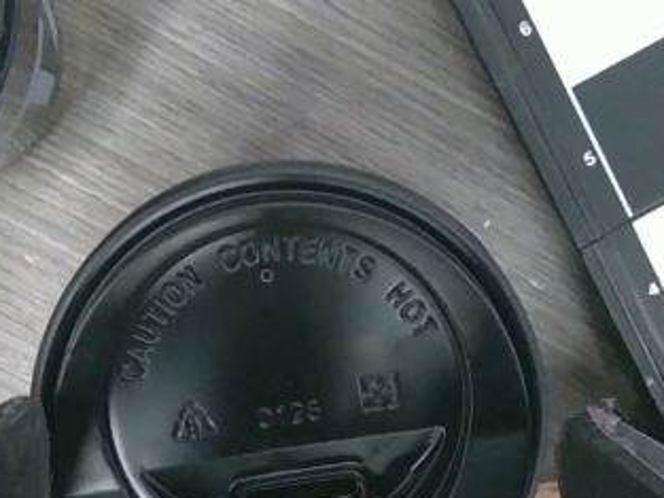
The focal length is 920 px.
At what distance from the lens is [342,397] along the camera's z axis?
140 millimetres

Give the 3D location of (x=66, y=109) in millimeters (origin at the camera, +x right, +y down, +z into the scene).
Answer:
(-69, -36, 242)

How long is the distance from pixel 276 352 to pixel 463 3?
0.120m

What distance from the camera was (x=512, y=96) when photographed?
227 millimetres

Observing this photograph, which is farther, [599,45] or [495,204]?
[495,204]

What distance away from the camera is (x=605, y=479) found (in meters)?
0.123

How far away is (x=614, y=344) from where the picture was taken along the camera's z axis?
254 millimetres

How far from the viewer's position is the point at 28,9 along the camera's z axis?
16.0 cm

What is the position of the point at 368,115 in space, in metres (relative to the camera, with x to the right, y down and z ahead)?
(0.010, -0.035, 0.247)

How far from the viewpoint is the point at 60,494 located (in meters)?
0.142

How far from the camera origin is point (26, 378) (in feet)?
0.807

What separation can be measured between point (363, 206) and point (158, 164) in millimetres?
118

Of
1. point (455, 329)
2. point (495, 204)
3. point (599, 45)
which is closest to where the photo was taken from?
point (455, 329)

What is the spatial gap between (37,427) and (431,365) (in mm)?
61

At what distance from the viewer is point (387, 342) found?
0.458 feet

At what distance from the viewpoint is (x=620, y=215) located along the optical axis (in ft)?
0.760

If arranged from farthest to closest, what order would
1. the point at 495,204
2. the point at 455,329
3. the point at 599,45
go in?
the point at 495,204 → the point at 599,45 → the point at 455,329

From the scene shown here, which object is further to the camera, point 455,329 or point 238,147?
point 238,147

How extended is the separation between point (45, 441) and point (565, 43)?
156 millimetres

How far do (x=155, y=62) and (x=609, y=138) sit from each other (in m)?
0.117

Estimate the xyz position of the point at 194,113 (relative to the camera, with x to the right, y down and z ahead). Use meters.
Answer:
(-0.036, -0.035, 0.244)

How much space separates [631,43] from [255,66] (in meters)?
0.094

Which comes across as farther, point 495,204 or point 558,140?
point 495,204
